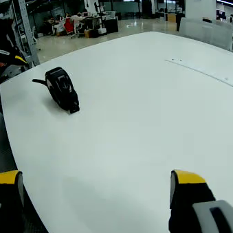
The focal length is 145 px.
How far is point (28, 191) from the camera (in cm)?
17.8
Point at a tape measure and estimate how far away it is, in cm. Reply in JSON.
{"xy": [62, 87], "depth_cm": 30.4}
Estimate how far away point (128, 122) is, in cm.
27.7
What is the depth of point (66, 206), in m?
0.16
